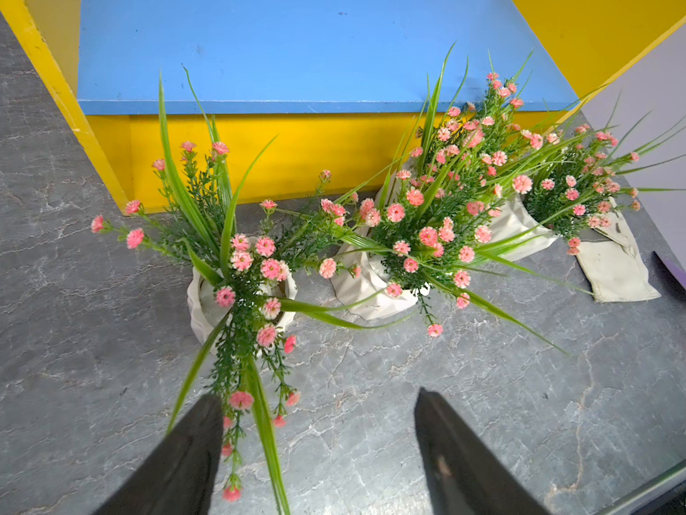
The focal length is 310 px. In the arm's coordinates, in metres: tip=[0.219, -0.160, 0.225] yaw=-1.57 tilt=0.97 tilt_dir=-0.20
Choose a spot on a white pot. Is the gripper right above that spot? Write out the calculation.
White pot: at (206, 313)
Spot straight below the gripper: (250, 407)
Error right in the picture ~ -0.045 m
Error up in the picture ~ 0.058 m
Picture right, in the arm's axes = (cos(yaw), sin(yaw)) = (cos(-1.57), sin(-1.57)) = (0.001, -1.000)
Picture up, in the arm's axes = (-sin(yaw), cos(yaw)) = (1.000, 0.001)
Move = error right * picture right + error up * picture up = -0.045 * (0.001, -1.000) + 0.058 * (1.000, 0.001) = (0.058, 0.045) m
Goal = tip + move = (0.219, -0.160) + (0.058, 0.045) = (0.277, -0.115) m
Length of the move = sqrt(0.058**2 + 0.045**2) = 0.073 m
Lined up (within 0.02 m)? 0.073 >= 0.02, so no
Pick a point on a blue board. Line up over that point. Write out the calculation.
Blue board: at (320, 41)
Spot straight below the gripper: (250, 407)
Error right in the picture ~ 0.023 m
Error up in the picture ~ 0.277 m
Picture right, in the arm's axes = (cos(yaw), sin(yaw)) = (cos(-1.57), sin(-1.57)) = (0.001, -1.000)
Picture up, in the arm's axes = (-sin(yaw), cos(yaw)) = (1.000, 0.001)
Move = error right * picture right + error up * picture up = 0.023 * (0.001, -1.000) + 0.277 * (1.000, 0.001) = (0.277, -0.023) m
Goal = tip + move = (0.219, -0.160) + (0.277, -0.023) = (0.496, -0.183) m
Length of the move = sqrt(0.277**2 + (-0.023)**2) = 0.278 m
Lined up to begin with (within 0.02 m)? 0.278 >= 0.02, so no
